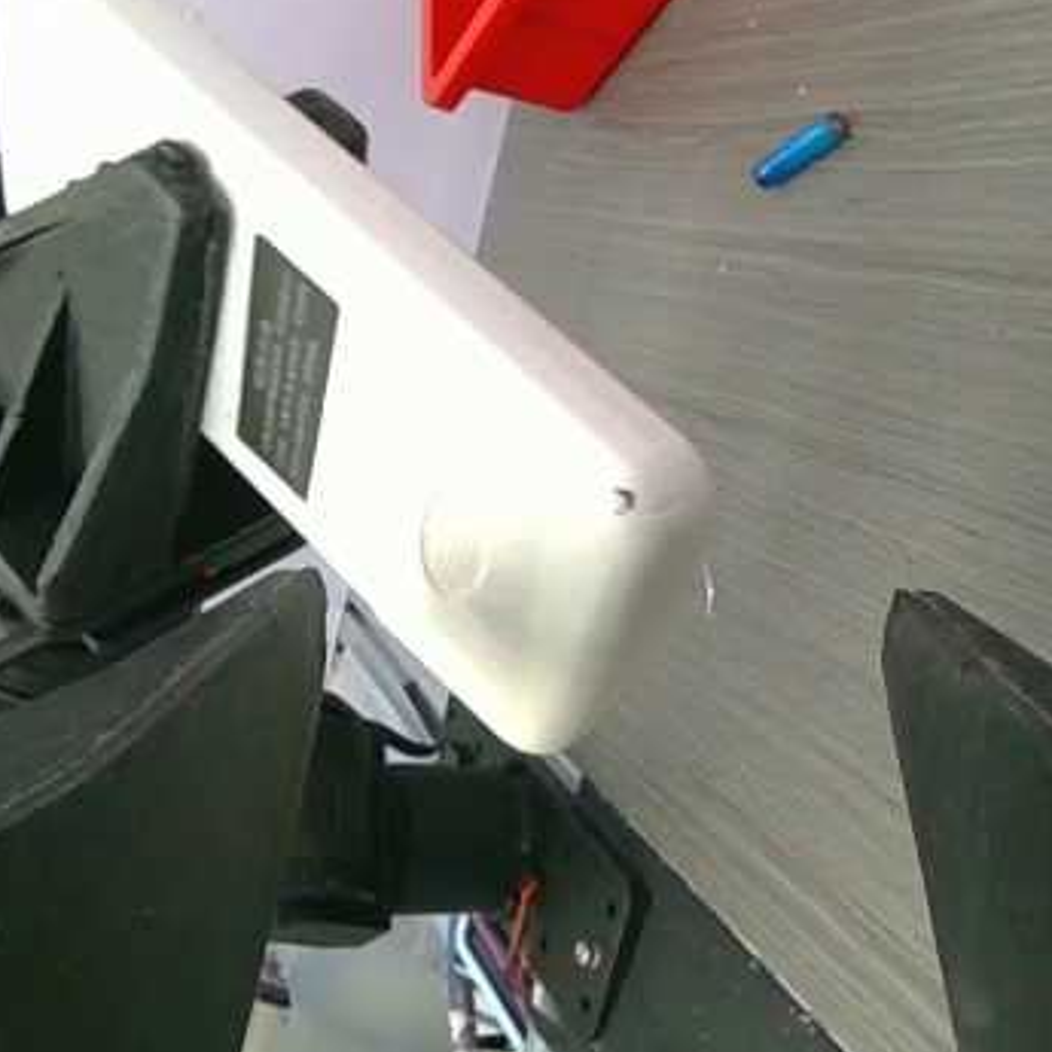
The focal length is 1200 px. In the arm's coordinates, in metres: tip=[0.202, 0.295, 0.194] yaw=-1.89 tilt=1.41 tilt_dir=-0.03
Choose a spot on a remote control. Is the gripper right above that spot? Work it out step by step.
Remote control: at (361, 422)
Spot straight below the gripper: (601, 609)
Offset right in the picture: about -0.008 m
Offset up in the picture: about 0.022 m
Picture right, in the arm's axes = (cos(yaw), sin(yaw)) = (cos(-1.89), sin(-1.89)) = (-0.314, -0.949)
Picture up, in the arm's axes = (-sin(yaw), cos(yaw)) = (0.949, -0.314)
Move = offset right * picture right + offset up * picture up = -0.008 * (-0.314, -0.949) + 0.022 * (0.949, -0.314) = (0.023, 0.001) m
Goal = tip + move = (0.202, 0.295) + (0.023, 0.001) = (0.225, 0.296) m
Length of the move = sqrt(0.023^2 + 0.001^2) = 0.023 m
Lined up (within 0.02 m)? 0.023 >= 0.02, so no
